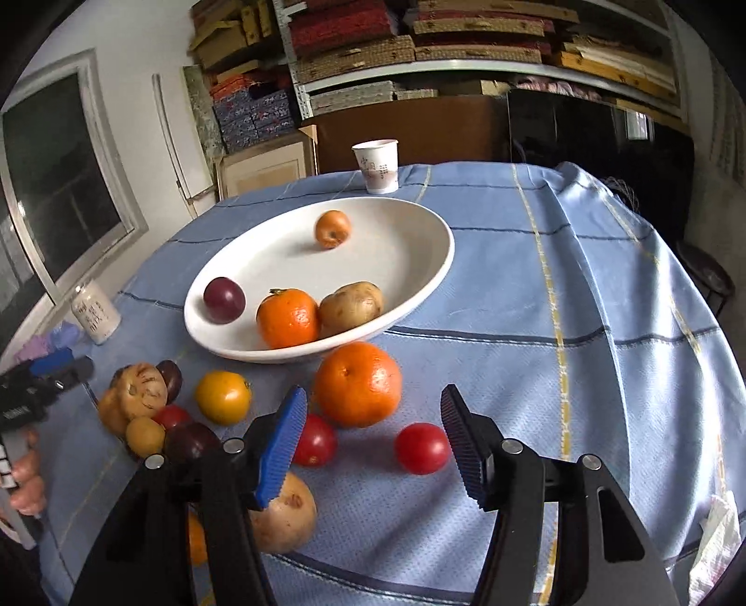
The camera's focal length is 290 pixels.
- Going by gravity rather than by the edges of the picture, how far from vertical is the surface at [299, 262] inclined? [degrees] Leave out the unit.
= 88
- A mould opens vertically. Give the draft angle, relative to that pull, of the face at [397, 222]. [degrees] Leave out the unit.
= 54
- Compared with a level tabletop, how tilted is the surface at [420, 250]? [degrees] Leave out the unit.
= 33
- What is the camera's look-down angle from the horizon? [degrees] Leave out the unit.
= 40
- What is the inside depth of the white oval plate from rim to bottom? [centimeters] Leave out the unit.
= 3.5
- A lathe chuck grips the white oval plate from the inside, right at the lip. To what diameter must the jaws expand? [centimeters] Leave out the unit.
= 24.3
